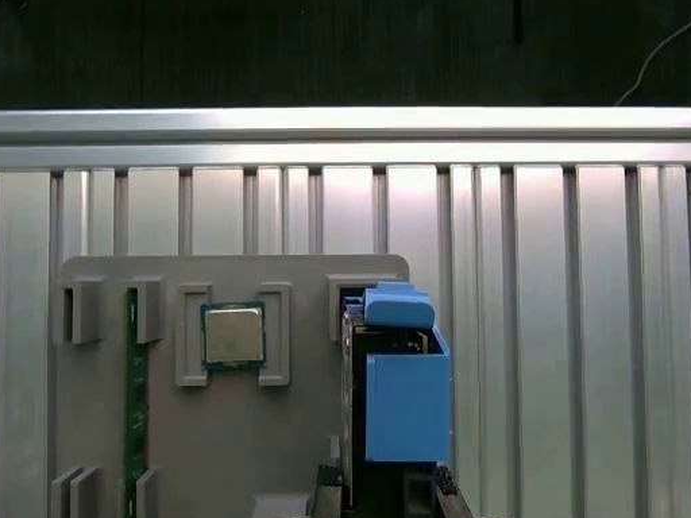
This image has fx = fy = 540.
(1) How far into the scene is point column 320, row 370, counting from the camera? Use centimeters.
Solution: 31.3
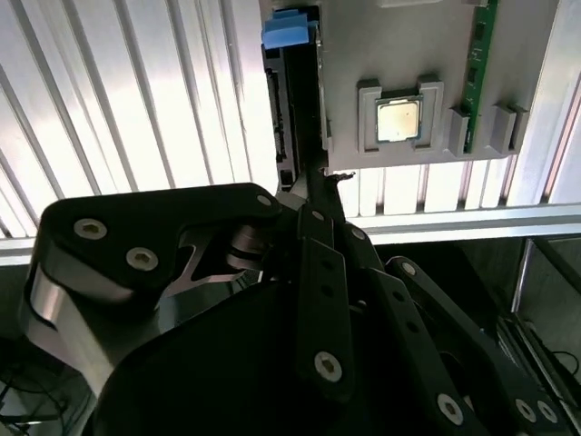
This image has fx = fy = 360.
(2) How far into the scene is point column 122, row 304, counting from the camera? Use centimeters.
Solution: 7.2
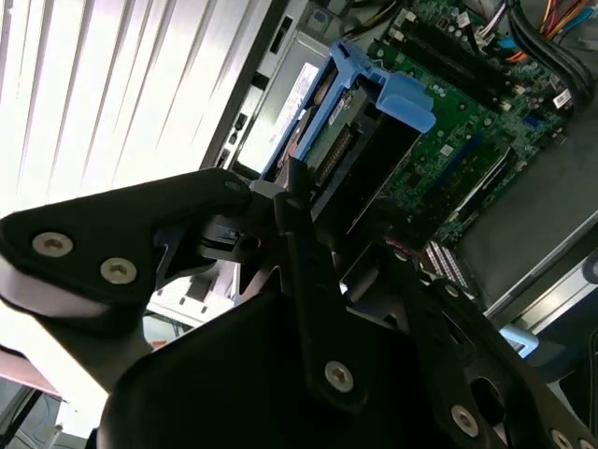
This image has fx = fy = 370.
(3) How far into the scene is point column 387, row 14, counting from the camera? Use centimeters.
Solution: 37.9
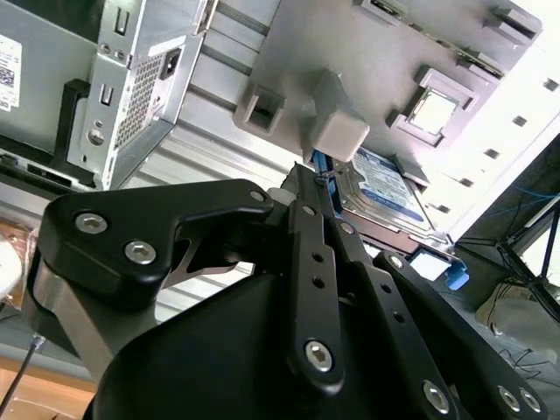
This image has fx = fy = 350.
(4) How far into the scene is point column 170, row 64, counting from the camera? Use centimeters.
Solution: 29.5
